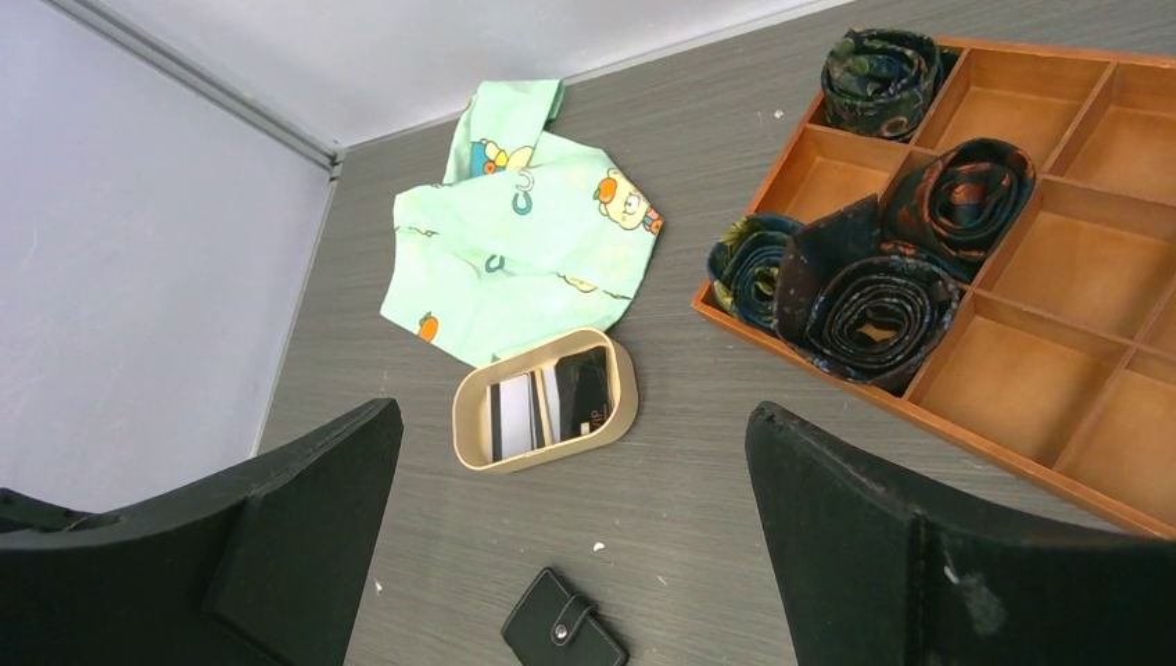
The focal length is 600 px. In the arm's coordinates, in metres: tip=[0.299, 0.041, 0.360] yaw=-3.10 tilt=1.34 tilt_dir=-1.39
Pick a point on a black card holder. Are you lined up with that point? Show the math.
Black card holder: at (552, 632)
Where the gripper would land, going straight down: (836, 539)
Error right in the picture ≈ -0.231 m
Error up in the picture ≈ -0.058 m
Picture right, in the arm's axes = (cos(yaw), sin(yaw)) = (cos(-3.10), sin(-3.10)) = (-0.999, -0.042)
Picture up, in the arm's axes = (-sin(yaw), cos(yaw)) = (0.042, -0.999)
Move = error right × picture right + error up × picture up = -0.231 × (-0.999, -0.042) + (-0.058) × (0.042, -0.999) = (0.228, 0.068) m
Target = tip + move = (0.299, 0.041) + (0.228, 0.068) = (0.527, 0.109) m
Length of the move = √(0.228² + 0.068²) = 0.238 m
Lined up (within 0.02 m)? 0.238 ≥ 0.02, so no
